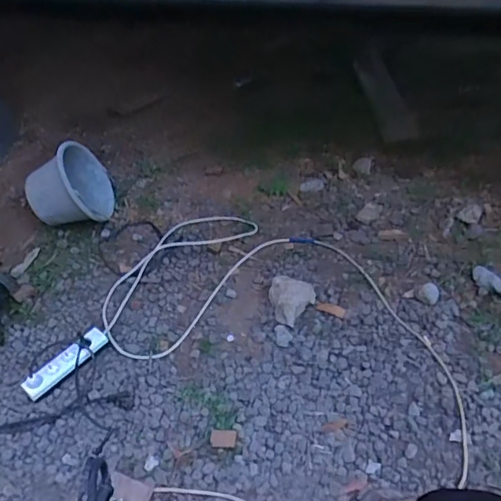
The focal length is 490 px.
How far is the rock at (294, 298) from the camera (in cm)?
147.8
